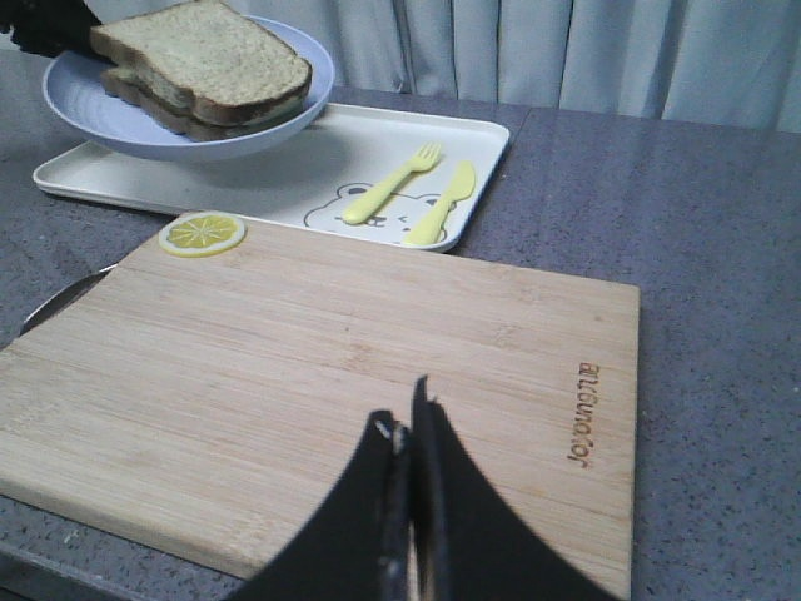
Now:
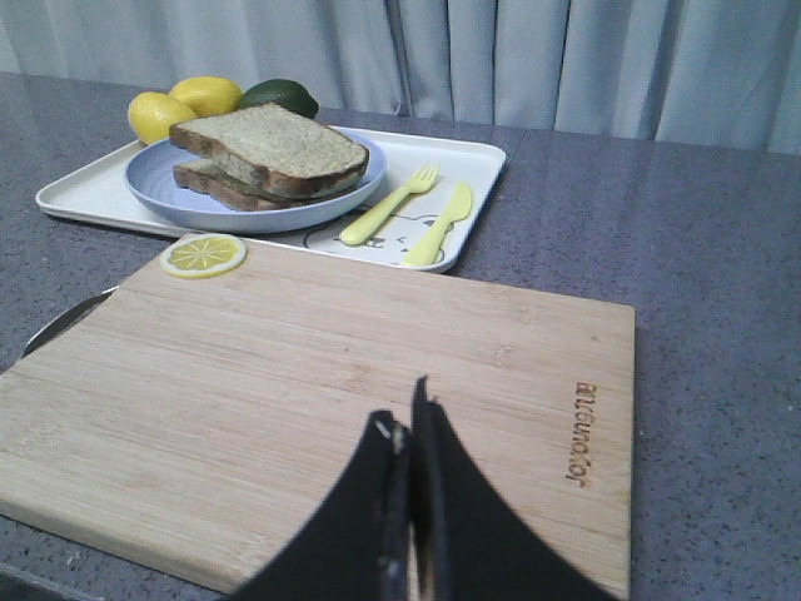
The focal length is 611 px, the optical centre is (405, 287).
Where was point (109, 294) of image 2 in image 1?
[107, 273]
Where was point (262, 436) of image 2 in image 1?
[261, 415]
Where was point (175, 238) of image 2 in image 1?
[174, 216]
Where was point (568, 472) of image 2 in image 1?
[571, 453]
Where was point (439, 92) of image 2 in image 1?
[442, 68]
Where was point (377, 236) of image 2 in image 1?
[378, 214]
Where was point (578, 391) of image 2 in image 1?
[581, 371]
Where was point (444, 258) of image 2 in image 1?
[447, 237]
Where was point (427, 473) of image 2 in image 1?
on the gripper
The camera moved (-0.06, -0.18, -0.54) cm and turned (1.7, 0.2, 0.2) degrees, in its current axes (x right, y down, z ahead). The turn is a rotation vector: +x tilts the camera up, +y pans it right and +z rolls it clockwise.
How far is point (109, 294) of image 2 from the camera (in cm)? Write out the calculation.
In image 1: (107, 273)
Lens distortion: small
Without the rotation = (107, 273) rotated by (-1.7, -0.2, -0.2) degrees = (104, 292)
Shift in x = 104 - 109 = -5 px, too small to triangulate
Depth by eye ~ 40.9 cm
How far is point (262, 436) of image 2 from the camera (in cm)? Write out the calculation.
In image 1: (261, 415)
Lens distortion: small
Without the rotation = (261, 415) rotated by (-1.7, -0.2, -0.2) degrees = (258, 435)
Shift in x = 258 - 262 = -4 px, too small to triangulate
Depth by eye ~ 29.9 cm
